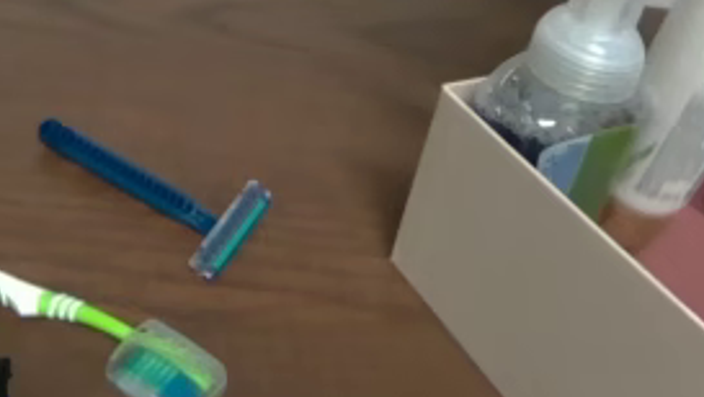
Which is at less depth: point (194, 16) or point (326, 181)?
point (326, 181)
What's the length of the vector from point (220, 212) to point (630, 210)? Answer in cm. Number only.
18
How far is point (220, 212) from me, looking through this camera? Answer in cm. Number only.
39
